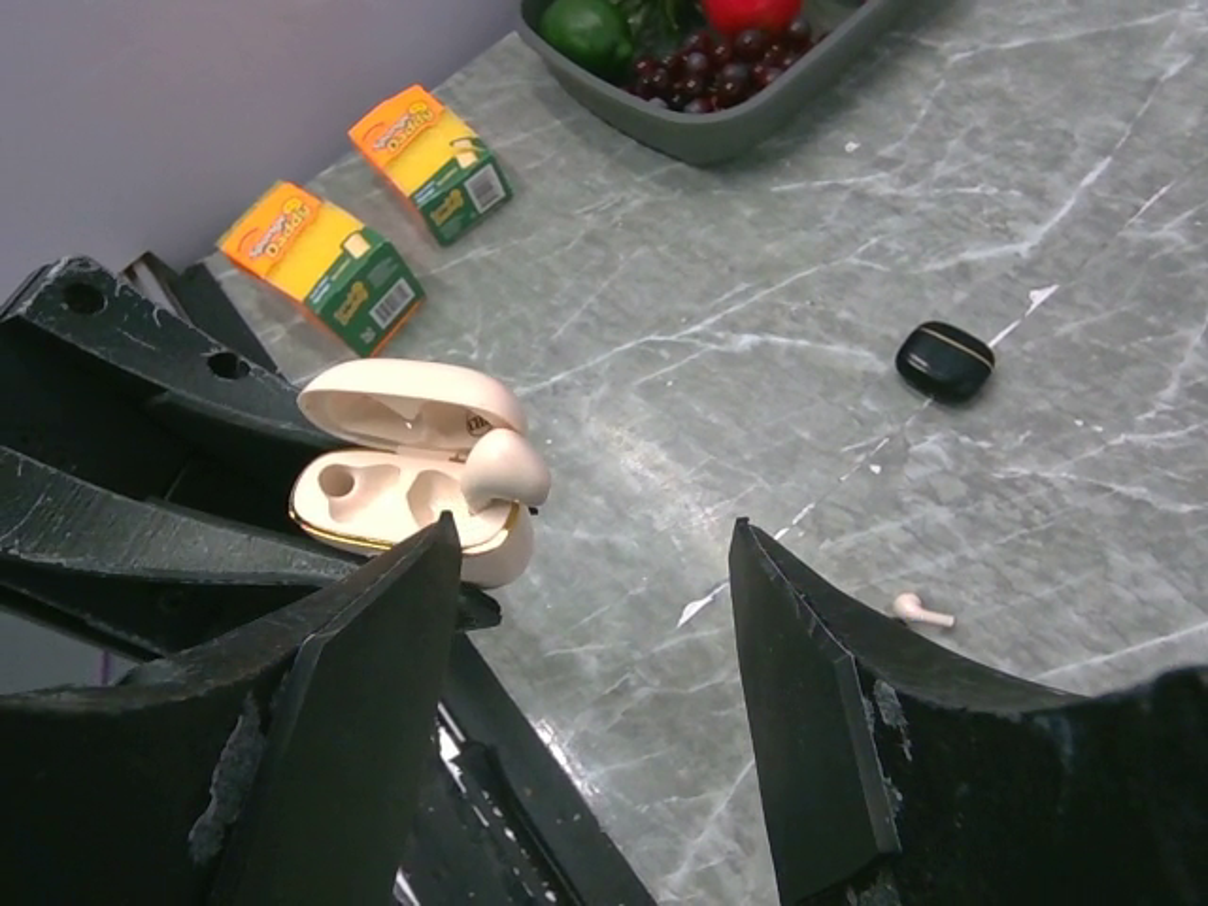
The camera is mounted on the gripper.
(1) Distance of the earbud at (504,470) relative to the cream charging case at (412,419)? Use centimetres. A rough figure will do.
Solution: ~3 centimetres
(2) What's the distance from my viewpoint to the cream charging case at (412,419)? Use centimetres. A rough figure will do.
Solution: ~16 centimetres
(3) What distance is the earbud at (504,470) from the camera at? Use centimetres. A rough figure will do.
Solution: ~15 centimetres
